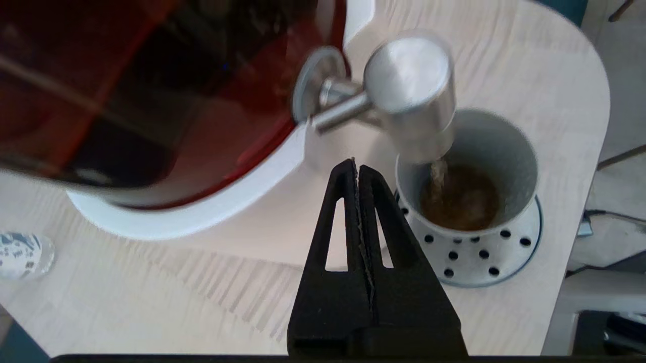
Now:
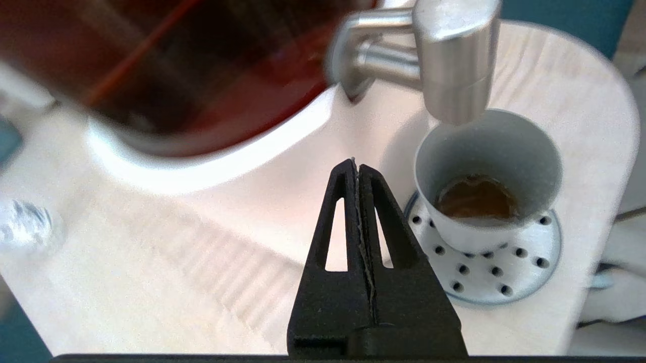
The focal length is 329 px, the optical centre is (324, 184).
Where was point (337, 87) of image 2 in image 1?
[306, 126]
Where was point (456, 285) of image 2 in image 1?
[447, 271]
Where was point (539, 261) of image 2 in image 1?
[522, 240]
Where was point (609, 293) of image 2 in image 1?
[592, 240]
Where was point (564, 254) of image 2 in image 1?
[546, 230]
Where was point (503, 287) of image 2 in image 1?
[491, 269]
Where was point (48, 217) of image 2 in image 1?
[37, 244]
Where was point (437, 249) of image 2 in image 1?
[426, 238]
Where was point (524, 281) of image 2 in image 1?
[509, 260]
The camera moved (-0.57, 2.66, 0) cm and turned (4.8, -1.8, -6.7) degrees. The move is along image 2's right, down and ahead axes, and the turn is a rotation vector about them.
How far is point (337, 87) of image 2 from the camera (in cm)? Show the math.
Same point in image 1: (306, 126)
Lens distortion: small
Without the rotation = (306, 126) rotated by (-4.8, 1.8, 6.7) degrees = (322, 153)
Disparity in y = 153 - 87 = 66 px
Pixels from centre = 153 - 184 = -31 px
Depth = (focal length · move down - pixels from centre · move ahead) / disparity = (329 · 2.66 - (-31) · 0) / 66 = (875.14 - 0) / 66 = 875.14 / 66 = 13.3 cm
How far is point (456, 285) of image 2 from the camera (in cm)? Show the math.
Same point in image 1: (447, 271)
Lens distortion: small
Without the rotation = (447, 271) rotated by (-4.8, 1.8, 6.7) degrees = (449, 318)
Disparity in y = 318 - 285 = 33 px
Pixels from centre = 318 - 184 = 134 px
Depth = (focal length · move down - pixels from centre · move ahead) / disparity = (329 · 2.66 - 134 · 0) / 33 = (875.14 - 0) / 33 = 875.14 / 33 = 26.5 cm
